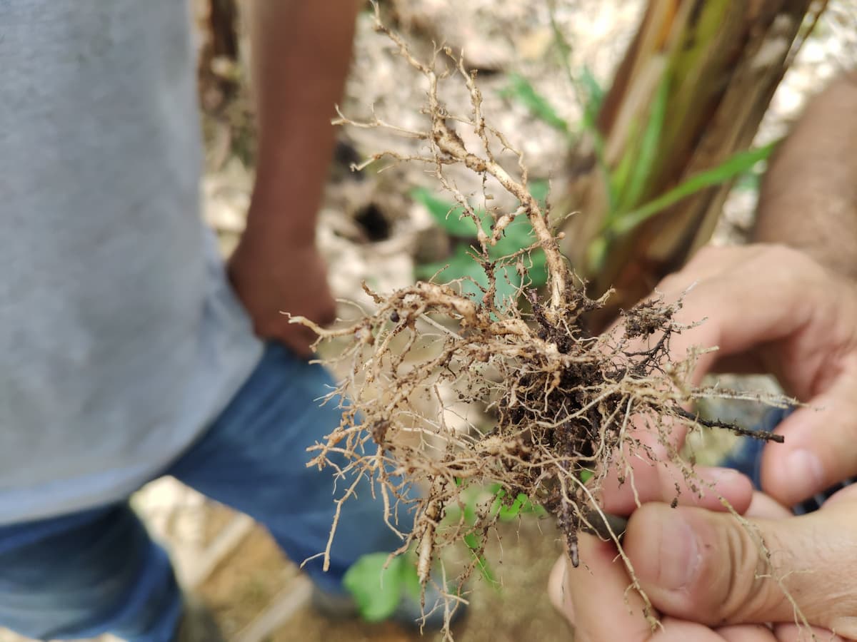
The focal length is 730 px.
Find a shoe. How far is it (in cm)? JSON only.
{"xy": [398, 615], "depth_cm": 87.3}
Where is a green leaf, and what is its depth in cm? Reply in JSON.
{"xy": [693, 187], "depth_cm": 61.4}
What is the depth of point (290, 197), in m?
0.65
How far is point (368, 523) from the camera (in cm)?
72.3
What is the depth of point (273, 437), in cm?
67.3
